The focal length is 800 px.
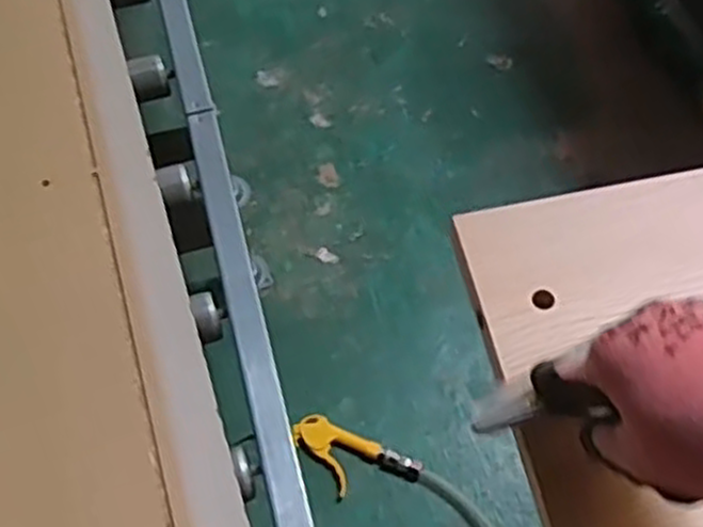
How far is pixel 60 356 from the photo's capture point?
0.860 metres

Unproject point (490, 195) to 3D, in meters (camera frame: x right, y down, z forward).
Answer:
(0.241, -0.118, 1.397)

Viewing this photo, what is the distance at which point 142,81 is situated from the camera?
112.3cm

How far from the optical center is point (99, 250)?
0.924 meters

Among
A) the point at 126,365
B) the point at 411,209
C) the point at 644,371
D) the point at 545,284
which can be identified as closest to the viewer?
the point at 644,371

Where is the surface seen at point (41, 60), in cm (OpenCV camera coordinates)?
(-42.3, -27.7, 110.3)

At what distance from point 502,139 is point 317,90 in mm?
363

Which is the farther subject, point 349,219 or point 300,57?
point 300,57

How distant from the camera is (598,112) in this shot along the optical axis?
1.474 meters

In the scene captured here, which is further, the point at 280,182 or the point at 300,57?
the point at 300,57

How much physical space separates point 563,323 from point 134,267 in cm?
62.7

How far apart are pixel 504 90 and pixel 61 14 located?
797mm

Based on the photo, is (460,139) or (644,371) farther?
(460,139)

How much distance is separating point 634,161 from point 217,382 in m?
0.890

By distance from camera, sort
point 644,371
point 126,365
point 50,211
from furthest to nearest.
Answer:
point 50,211, point 126,365, point 644,371

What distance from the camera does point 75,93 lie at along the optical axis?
105.7cm

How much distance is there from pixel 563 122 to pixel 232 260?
78.0 cm

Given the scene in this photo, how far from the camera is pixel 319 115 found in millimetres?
1502

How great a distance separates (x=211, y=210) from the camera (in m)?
1.007

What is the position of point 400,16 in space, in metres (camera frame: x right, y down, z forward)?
(0.096, -0.484, 1.584)

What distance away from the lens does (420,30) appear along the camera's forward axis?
1.560 m

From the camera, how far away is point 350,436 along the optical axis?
1164 millimetres

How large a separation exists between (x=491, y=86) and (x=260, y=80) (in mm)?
441
